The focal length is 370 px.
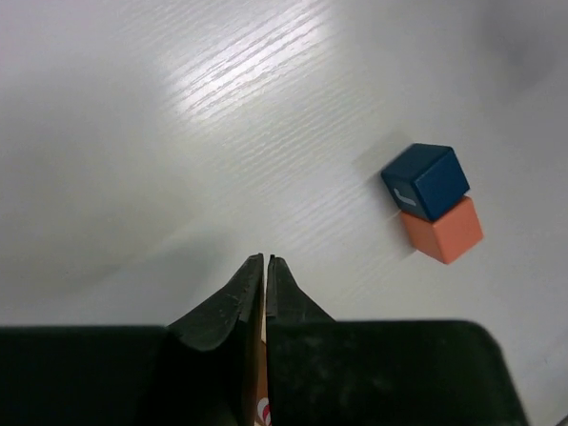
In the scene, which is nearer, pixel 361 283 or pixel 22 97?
pixel 22 97

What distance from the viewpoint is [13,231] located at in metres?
0.160

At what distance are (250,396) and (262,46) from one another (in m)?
0.151

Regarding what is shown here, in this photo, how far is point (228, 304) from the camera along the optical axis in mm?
93

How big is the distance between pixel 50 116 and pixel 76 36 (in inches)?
1.35

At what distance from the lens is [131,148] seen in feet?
0.554

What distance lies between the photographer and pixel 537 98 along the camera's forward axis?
0.245m

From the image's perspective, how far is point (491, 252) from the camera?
26.5 centimetres

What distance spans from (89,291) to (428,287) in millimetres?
206

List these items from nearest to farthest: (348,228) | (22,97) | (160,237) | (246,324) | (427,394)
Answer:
(427,394)
(246,324)
(22,97)
(160,237)
(348,228)

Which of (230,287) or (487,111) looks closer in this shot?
(230,287)

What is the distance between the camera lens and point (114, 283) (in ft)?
0.591

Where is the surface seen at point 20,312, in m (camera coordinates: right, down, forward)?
(-0.121, 0.045, 0.168)

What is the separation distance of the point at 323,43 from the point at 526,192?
183 millimetres

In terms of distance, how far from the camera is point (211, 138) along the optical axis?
0.180 m

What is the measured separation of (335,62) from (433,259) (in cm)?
14.2

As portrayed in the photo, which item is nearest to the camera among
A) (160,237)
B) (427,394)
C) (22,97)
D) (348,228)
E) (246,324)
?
(427,394)

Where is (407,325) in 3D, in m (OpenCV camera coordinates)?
(0.011, 0.010, 0.034)

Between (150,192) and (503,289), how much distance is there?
0.260m

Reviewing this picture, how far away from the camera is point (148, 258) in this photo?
0.600 ft

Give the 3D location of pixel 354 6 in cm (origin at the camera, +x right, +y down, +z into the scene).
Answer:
(3.5, -10.4, 18.9)

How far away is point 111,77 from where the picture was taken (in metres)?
0.159

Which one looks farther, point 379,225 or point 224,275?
point 379,225
